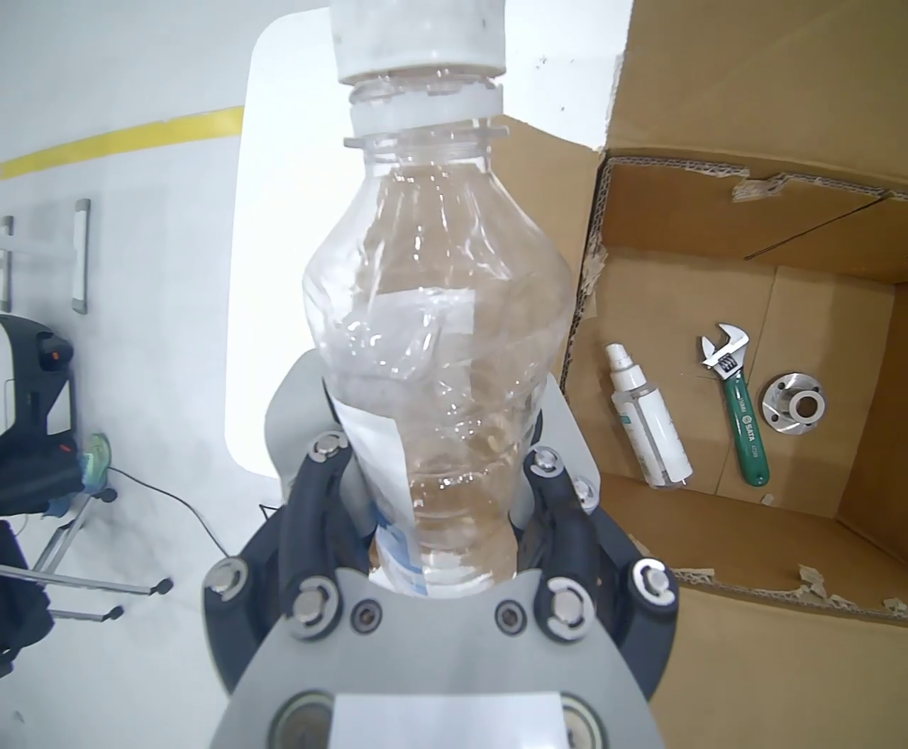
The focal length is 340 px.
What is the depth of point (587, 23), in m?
0.311
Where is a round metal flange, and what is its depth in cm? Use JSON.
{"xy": [795, 402], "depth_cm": 27.0}
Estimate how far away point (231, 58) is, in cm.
109.0
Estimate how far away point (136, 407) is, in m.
1.301
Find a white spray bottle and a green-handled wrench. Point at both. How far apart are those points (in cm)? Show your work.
White spray bottle: pixel (650, 420), depth ~ 29.1 cm
Green-handled wrench: pixel (738, 411), depth ~ 29.2 cm
Offset in the image plane ~ 8.6 cm
Depth offset = 29.2 - 29.1 = 0.1 cm
Straight-line distance = sqrt(offset in the image plane**2 + depth offset**2) = sqrt(8.6**2 + 0.1**2) = 8.6 cm
